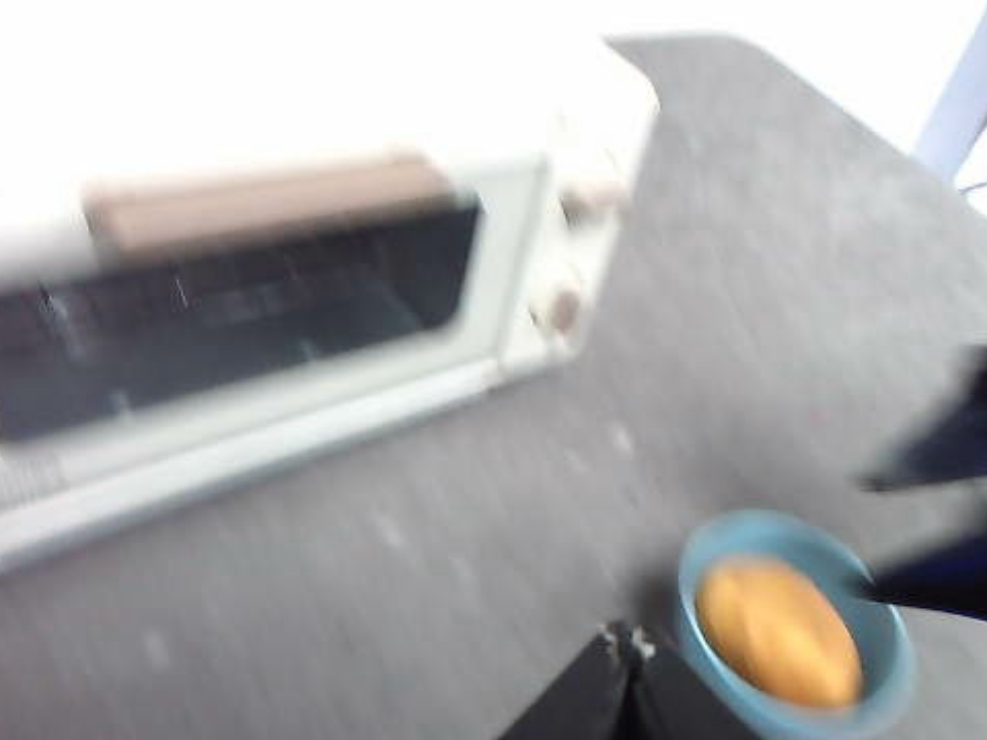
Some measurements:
Q: Do the gripper's fingertips sit more than 20 centimetres away from the blue bowl at (739,533), measured in a straight line?
A: No B: Yes
A: B
Q: Is the gripper located right or left of the potato in the camera view?
A: left B: right
A: A
Q: With a forward move of 10 centimetres, do the fingertips end up short of where they'd be level with the potato?
A: No B: Yes
A: B
